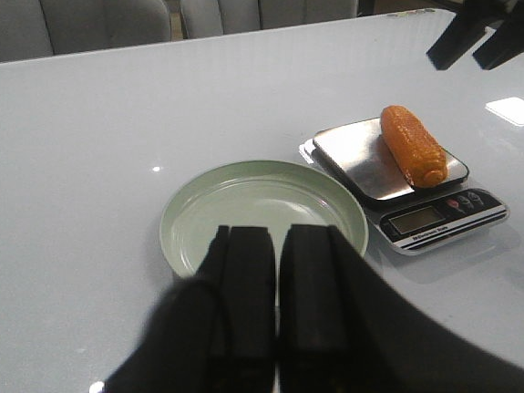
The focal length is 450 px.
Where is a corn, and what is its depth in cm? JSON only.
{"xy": [420, 158], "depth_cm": 44.6}
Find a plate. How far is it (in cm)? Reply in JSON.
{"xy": [272, 194], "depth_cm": 49.6}
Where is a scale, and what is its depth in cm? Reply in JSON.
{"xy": [416, 220], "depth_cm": 44.6}
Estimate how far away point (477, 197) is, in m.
0.479
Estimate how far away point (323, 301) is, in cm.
8.6
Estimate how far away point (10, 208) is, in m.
0.478
